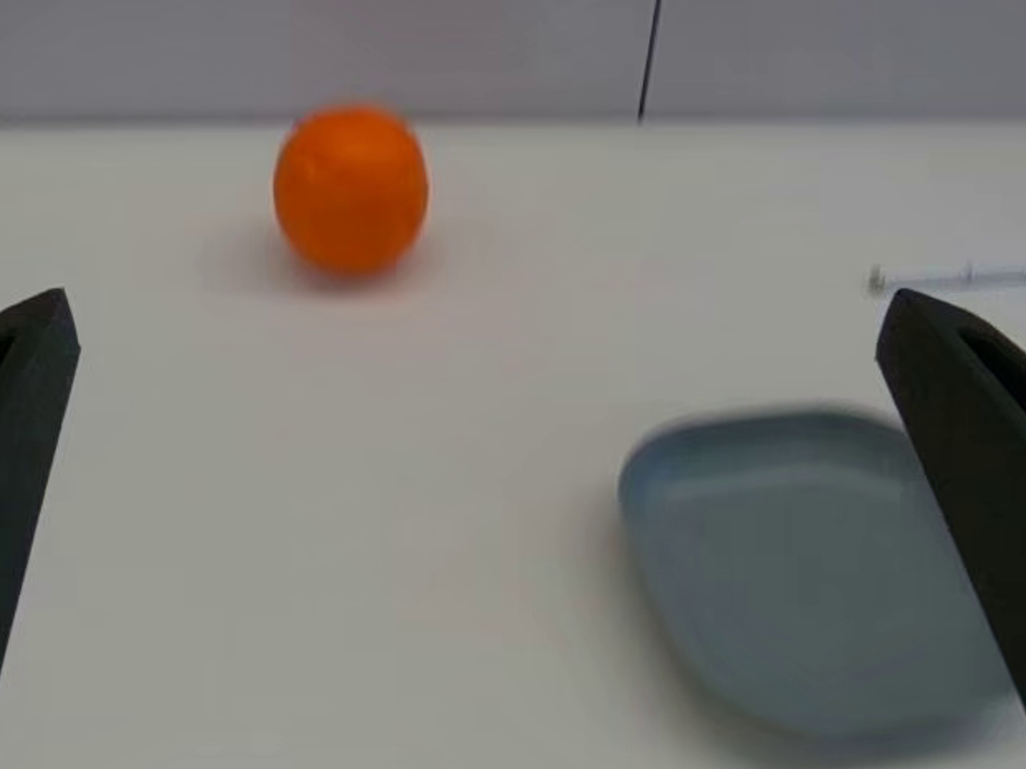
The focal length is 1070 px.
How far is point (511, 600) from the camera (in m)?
0.379
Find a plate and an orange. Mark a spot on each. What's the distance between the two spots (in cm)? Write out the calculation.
Plate: pixel (803, 570), depth ≈ 38.2 cm
Orange: pixel (348, 191), depth ≈ 48.1 cm
Offset in the image plane ≈ 22.7 cm
Depth offset = 48.1 − 38.2 = 9.9 cm
Total distance = √(offset in the image plane² + depth offset²) = √(22.7² + 9.9²) = 24.8 cm
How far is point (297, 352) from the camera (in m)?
0.480
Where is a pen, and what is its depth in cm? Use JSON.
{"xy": [1003, 274], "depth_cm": 52.0}
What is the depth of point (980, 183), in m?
0.587
